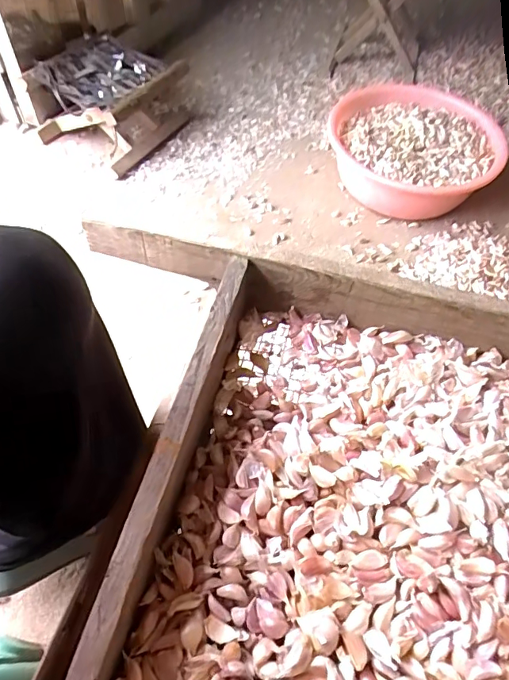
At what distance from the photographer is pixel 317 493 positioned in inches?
14.39

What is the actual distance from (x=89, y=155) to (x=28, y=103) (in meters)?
0.16

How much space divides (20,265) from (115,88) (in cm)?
87.4

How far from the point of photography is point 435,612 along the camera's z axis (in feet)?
1.03

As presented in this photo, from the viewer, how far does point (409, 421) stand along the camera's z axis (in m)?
0.41

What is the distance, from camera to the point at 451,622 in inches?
12.23

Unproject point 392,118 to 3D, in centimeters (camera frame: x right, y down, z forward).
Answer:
(30.6, -49.1, 108.1)

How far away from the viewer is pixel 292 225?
40.24 inches

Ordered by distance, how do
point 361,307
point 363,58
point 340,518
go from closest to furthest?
point 340,518
point 361,307
point 363,58

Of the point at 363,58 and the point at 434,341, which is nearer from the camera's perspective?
the point at 434,341

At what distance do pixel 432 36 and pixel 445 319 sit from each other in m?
1.54

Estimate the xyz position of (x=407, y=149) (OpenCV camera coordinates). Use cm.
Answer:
(32.2, -40.1, 102.5)

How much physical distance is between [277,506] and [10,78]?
1.05 metres

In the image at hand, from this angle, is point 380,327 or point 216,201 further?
point 216,201

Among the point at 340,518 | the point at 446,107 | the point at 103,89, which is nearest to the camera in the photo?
the point at 340,518

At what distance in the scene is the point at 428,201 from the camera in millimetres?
980

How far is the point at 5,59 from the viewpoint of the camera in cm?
96.3

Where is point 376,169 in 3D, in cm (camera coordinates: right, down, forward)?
(24.6, -34.2, 97.4)

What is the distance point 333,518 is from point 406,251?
2.505 ft

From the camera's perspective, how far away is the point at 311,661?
30.2cm

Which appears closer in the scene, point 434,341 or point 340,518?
point 340,518

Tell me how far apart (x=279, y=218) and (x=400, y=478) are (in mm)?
778

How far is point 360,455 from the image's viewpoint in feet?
1.24
